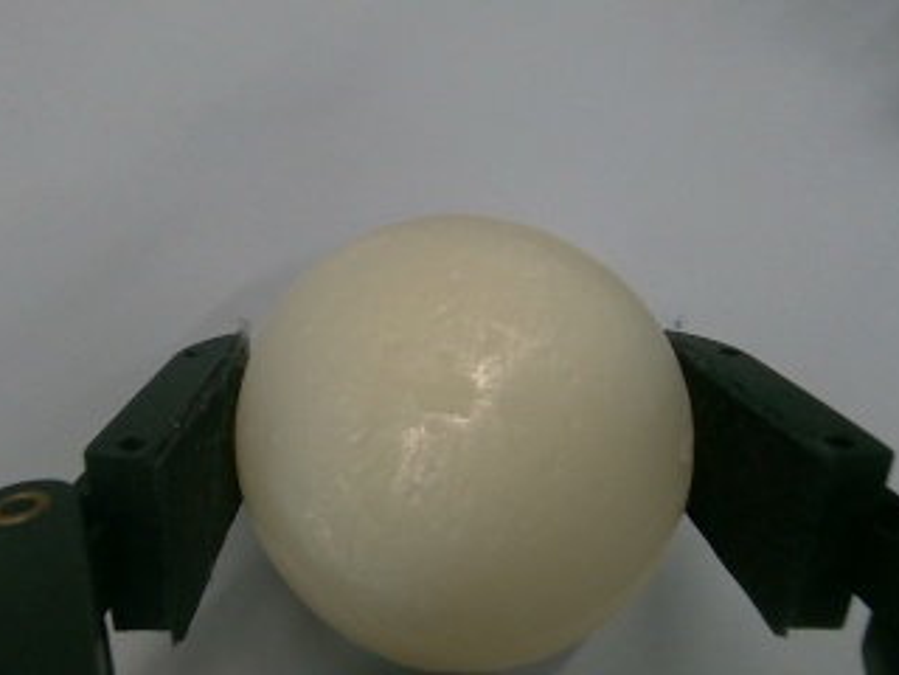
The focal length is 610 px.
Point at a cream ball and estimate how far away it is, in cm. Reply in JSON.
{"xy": [467, 414], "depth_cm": 7.2}
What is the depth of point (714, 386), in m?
0.08
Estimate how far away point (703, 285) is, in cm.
13.2
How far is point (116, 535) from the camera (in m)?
0.07
